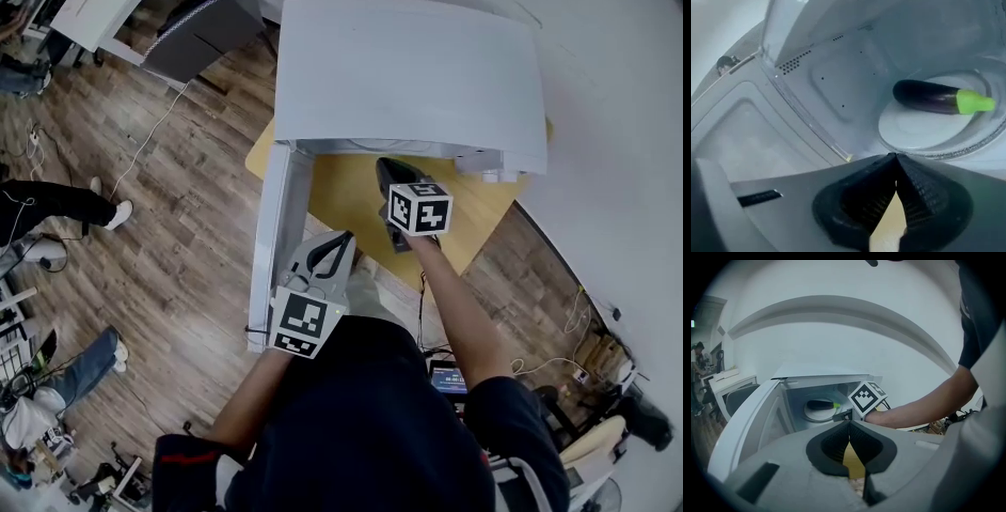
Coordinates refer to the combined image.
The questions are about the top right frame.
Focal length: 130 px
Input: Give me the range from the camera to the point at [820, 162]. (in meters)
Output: Roughly 0.241 meters from the viewpoint.
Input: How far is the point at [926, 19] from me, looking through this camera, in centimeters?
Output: Roughly 17.7 centimeters.
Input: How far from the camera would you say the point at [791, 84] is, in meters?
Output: Somewhere near 0.198 meters.
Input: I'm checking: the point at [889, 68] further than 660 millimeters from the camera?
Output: no
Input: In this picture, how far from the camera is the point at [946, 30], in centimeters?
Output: About 17.0 centimeters from the camera.
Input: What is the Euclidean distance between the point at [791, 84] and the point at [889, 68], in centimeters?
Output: It's about 25.7 centimeters.
